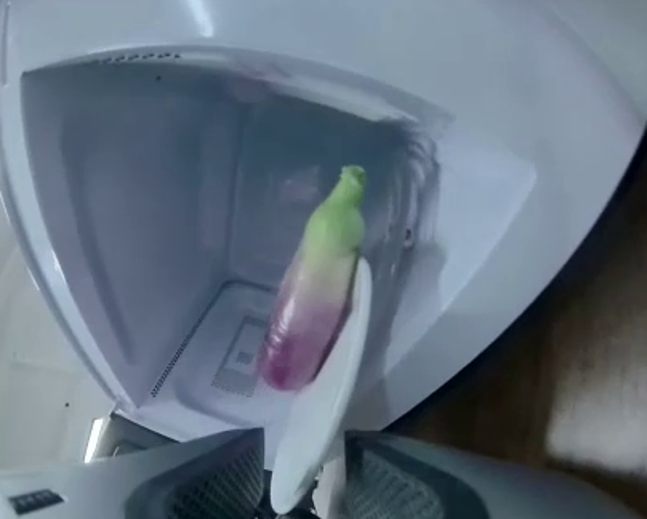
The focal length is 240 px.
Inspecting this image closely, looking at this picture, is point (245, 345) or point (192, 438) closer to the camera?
point (192, 438)

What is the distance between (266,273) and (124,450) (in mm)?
305

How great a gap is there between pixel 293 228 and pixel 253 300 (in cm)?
12.8

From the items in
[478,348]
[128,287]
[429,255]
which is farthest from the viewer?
[128,287]

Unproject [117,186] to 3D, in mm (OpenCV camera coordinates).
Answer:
(-115, -47, 113)

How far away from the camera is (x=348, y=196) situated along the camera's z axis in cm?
13.2

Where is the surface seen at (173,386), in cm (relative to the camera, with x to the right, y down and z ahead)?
(-15.9, 12.9, 20.4)

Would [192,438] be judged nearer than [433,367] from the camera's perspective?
No

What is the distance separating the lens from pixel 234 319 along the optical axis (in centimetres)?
31.9

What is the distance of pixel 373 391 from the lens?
0.409 feet

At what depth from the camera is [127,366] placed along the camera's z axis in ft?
0.486

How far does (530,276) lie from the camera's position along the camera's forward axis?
7.1 centimetres

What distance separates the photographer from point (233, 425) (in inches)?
7.68

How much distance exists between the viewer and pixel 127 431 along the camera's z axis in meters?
0.158

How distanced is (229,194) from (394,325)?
259mm

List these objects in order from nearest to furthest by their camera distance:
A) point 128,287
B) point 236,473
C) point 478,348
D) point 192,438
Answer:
point 236,473
point 478,348
point 128,287
point 192,438

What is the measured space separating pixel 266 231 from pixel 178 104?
0.216 metres

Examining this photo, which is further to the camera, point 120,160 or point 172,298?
point 172,298

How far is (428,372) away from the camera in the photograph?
106mm

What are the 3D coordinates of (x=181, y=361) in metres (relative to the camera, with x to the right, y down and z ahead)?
(-0.163, 0.111, 0.232)

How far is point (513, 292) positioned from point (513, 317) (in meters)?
0.012

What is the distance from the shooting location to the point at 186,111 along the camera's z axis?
0.155 metres

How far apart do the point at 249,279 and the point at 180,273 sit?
17.1cm
